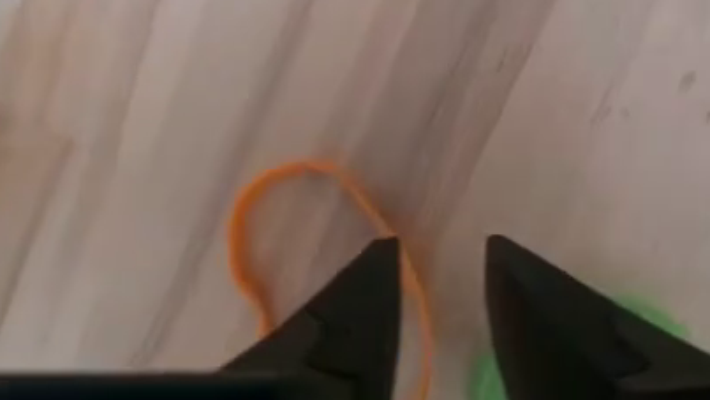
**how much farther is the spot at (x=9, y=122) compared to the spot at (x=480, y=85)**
My estimate is 2.4 cm.

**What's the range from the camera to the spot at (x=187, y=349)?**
Maybe 14.2 cm.

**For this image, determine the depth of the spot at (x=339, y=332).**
Around 7.0 cm.

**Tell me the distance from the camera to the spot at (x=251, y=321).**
Looks like 13.7 cm.

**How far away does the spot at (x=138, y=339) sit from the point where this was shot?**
It's 14.4 cm away.

